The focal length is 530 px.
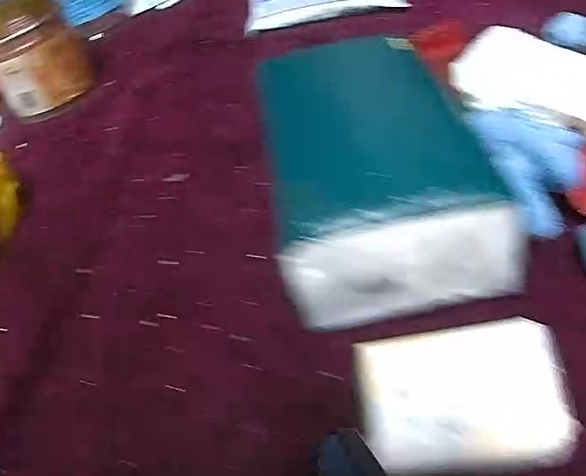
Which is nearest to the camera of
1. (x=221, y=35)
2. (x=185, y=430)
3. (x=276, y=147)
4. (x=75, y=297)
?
(x=185, y=430)

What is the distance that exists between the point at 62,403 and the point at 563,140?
24.4cm

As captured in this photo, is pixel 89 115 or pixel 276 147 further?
pixel 89 115

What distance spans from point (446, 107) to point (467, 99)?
2.9 cm

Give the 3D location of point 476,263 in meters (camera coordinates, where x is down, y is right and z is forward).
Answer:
(0.008, 0.069, 0.190)

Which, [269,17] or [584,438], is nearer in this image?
[584,438]

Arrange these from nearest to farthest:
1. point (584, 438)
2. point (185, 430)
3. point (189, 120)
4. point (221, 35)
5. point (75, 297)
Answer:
point (584, 438) < point (185, 430) < point (75, 297) < point (189, 120) < point (221, 35)

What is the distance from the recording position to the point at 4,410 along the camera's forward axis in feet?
0.667

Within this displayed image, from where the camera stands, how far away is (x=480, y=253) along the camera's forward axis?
0.613ft

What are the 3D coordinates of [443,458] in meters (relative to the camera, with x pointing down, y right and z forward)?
(0.065, 0.049, 0.150)

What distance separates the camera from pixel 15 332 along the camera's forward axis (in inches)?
9.33

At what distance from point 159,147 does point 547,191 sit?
0.233m

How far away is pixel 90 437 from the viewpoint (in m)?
0.189

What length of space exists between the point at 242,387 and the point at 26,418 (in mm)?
97

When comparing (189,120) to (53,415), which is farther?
(189,120)

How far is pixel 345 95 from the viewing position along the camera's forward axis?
233 millimetres

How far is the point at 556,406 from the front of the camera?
0.499 ft

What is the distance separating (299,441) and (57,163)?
0.885ft

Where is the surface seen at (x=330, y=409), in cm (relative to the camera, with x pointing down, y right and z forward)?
(6.1, 1.5, 18.6)

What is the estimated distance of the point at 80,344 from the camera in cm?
22.5

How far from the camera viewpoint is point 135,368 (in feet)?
0.696

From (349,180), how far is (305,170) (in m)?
0.018

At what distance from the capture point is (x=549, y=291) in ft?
0.671
